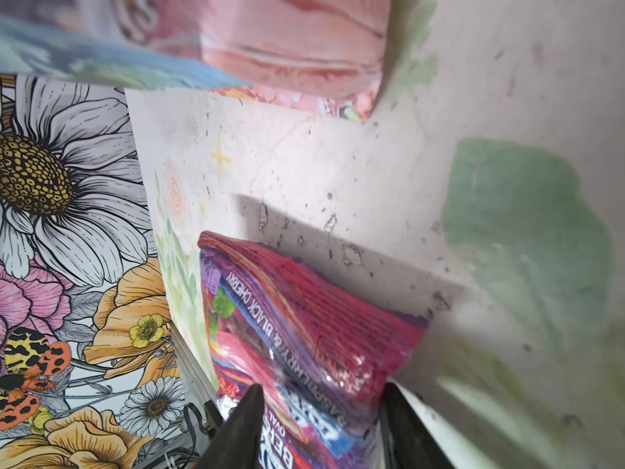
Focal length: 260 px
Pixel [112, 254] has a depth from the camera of 43.3cm.
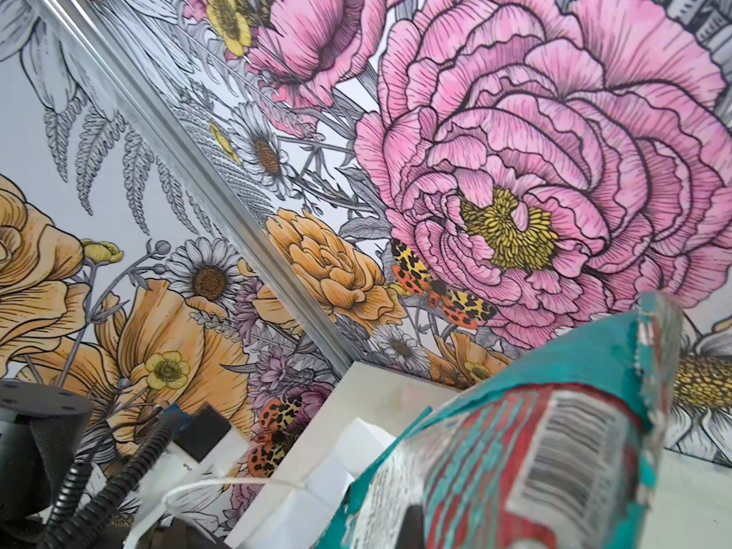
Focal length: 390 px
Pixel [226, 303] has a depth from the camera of 69.1cm.
